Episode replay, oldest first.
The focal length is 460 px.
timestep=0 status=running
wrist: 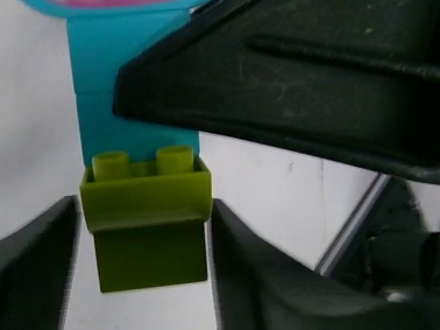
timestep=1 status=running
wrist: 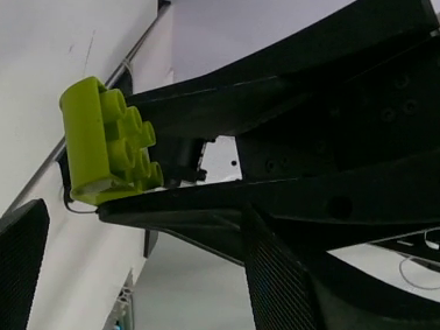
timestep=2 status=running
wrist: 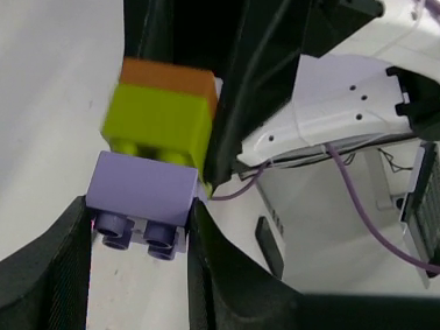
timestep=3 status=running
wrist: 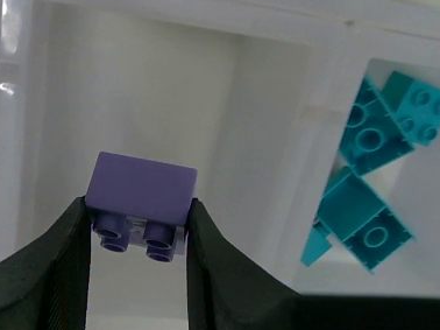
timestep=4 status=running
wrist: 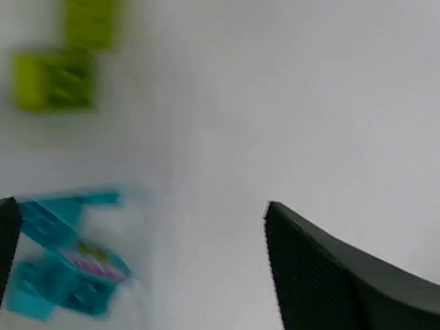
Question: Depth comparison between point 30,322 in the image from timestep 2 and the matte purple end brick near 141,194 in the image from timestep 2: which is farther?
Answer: matte purple end brick near 141,194 in the image from timestep 2

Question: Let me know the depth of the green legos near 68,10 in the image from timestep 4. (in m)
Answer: 0.229

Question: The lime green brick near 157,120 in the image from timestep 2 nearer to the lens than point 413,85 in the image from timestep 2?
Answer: Yes.

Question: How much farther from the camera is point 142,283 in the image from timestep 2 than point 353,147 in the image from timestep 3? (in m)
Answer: 0.344

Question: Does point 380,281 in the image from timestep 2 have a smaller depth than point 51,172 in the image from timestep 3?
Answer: No.

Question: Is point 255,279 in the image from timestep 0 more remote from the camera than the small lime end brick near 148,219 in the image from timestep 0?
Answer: No.

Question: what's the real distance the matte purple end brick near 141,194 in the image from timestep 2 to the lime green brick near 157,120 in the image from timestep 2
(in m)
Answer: 0.026

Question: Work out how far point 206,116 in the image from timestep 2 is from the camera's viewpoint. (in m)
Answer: 0.157

